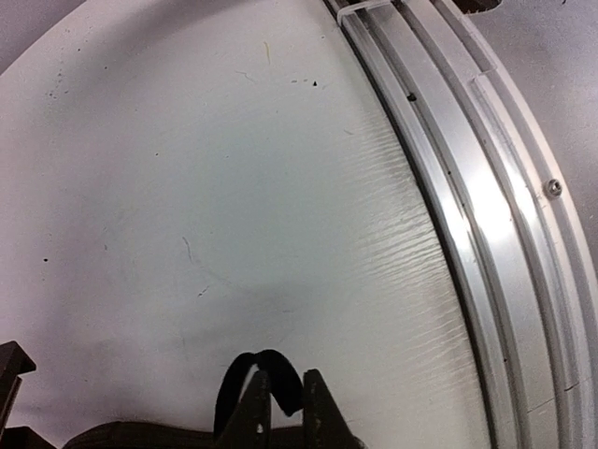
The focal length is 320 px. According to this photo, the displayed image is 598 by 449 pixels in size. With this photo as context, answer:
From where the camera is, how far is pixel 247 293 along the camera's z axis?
0.18m

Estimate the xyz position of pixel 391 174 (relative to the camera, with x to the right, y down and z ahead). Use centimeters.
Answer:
(6.0, -2.6, 18.1)

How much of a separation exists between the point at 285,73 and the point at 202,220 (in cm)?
11.6

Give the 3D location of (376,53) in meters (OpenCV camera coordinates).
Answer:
(0.056, -0.109, 0.187)

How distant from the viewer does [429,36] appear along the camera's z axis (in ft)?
0.59

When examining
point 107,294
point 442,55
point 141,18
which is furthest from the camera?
point 141,18

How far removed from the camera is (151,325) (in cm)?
19.4

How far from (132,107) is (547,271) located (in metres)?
0.32

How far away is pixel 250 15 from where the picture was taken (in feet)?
0.74

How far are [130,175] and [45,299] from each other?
0.14 meters

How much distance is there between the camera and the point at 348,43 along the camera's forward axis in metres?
0.20

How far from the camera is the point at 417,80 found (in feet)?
0.58

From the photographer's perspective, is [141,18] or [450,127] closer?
[450,127]

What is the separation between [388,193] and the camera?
0.18 metres

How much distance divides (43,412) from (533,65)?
0.50 meters

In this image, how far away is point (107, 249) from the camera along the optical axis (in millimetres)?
212

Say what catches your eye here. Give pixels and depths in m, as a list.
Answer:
- aluminium rail [486,235]: 0.152 m

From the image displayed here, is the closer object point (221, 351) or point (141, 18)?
point (221, 351)
